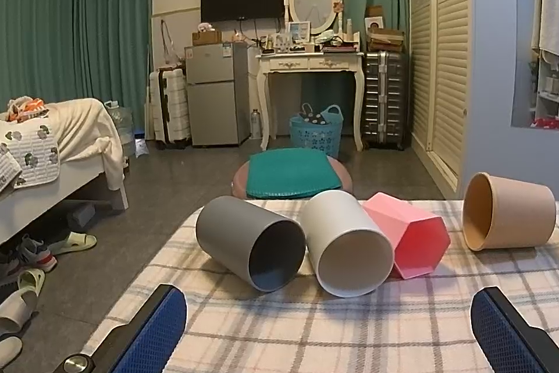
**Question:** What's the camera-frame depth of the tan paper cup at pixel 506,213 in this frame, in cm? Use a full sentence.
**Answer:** The camera sees the tan paper cup at pixel 506,213 at a depth of 33.3 cm.

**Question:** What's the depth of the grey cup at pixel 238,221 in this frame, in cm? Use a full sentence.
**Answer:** The camera sees the grey cup at pixel 238,221 at a depth of 31.9 cm.

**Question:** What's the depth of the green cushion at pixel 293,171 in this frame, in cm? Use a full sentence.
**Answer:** The camera sees the green cushion at pixel 293,171 at a depth of 76.1 cm.

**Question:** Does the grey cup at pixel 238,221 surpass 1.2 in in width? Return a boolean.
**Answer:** true

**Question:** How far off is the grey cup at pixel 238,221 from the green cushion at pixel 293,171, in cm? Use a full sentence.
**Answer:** The Euclidean distance from the green cushion at pixel 293,171 to the grey cup at pixel 238,221 measures 44.7 cm.

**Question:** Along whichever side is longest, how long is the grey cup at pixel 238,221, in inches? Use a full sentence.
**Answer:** The estimated length of the grey cup at pixel 238,221 is 4.5 in.

